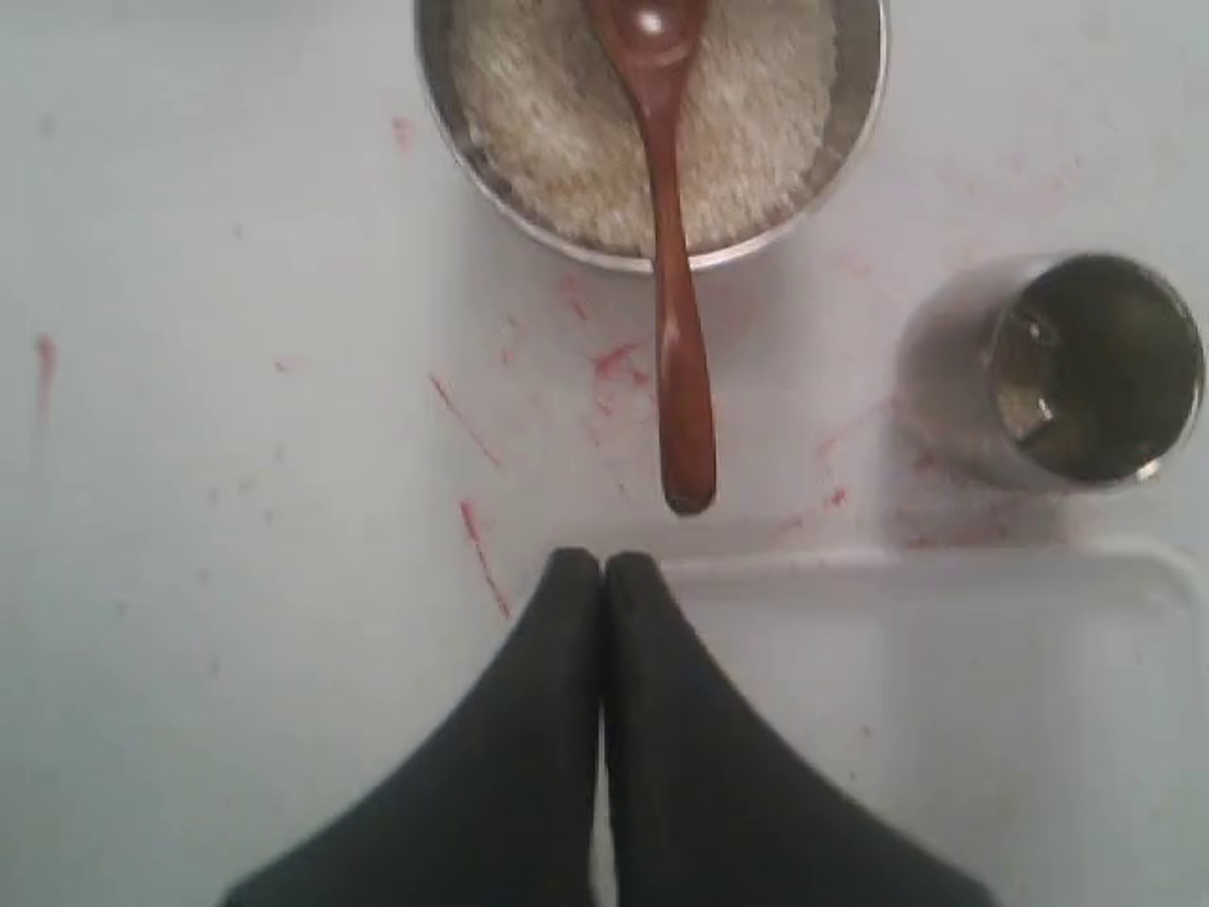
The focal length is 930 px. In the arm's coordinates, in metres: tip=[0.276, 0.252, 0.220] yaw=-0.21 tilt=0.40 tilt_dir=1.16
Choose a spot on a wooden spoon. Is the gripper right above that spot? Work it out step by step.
Wooden spoon: at (648, 36)
Going straight down, the gripper lands at: (538, 520)
Offset right in the picture: about 0.030 m
Offset up in the picture: about 0.154 m
Picture right, in the arm's axes = (cos(yaw), sin(yaw)) = (cos(-0.21), sin(-0.21)) = (0.978, -0.208)
Picture up, in the arm's axes = (-sin(yaw), cos(yaw)) = (0.208, 0.978)
Move = offset right * picture right + offset up * picture up = 0.030 * (0.978, -0.208) + 0.154 * (0.208, 0.978) = (0.061, 0.144) m
Goal = tip + move = (0.276, 0.252) + (0.061, 0.144) = (0.337, 0.396) m
Distance to move = sqrt(0.061^2 + 0.144^2) = 0.156 m
Lined up (within 0.02 m)? 0.156 >= 0.02, so no
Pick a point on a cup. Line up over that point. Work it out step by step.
Cup: at (1051, 369)
Going straight down, the gripper lands at: (538, 520)
Offset right in the picture: about 0.185 m
Offset up in the picture: about 0.058 m
Picture right, in the arm's axes = (cos(yaw), sin(yaw)) = (cos(-0.21), sin(-0.21)) = (0.978, -0.208)
Picture up, in the arm's axes = (-sin(yaw), cos(yaw)) = (0.208, 0.978)
Move = offset right * picture right + offset up * picture up = 0.185 * (0.978, -0.208) + 0.058 * (0.208, 0.978) = (0.193, 0.018) m
Goal = tip + move = (0.276, 0.252) + (0.193, 0.018) = (0.469, 0.270) m
Distance to move = sqrt(0.193^2 + 0.018^2) = 0.194 m
Lined up before moving (within 0.02 m)? 0.194 >= 0.02, so no
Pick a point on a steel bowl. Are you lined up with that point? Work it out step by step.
Steel bowl: at (854, 38)
Going straight down, the gripper lands at: (538, 520)
Offset right in the picture: about 0.091 m
Offset up in the picture: about 0.152 m
Picture right, in the arm's axes = (cos(yaw), sin(yaw)) = (cos(-0.21), sin(-0.21)) = (0.978, -0.208)
Picture up, in the arm's axes = (-sin(yaw), cos(yaw)) = (0.208, 0.978)
Move = offset right * picture right + offset up * picture up = 0.091 * (0.978, -0.208) + 0.152 * (0.208, 0.978) = (0.121, 0.130) m
Goal = tip + move = (0.276, 0.252) + (0.121, 0.130) = (0.397, 0.382) m
Distance to move = sqrt(0.121^2 + 0.130^2) = 0.178 m
Lined up (within 0.02 m)? 0.178 >= 0.02, so no
